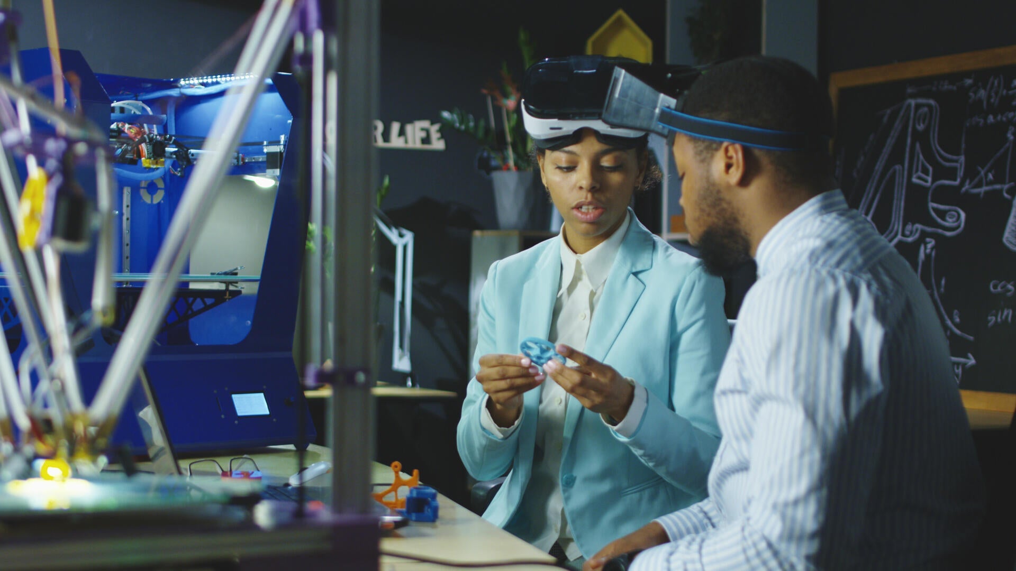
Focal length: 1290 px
Tell me the width of the woman wearing vr headset at 605,337 in the real world.
approx. 0.39 m
Please tell me the depth of the woman wearing vr headset at 605,337 as seen from the camera.
approx. 2.05 m
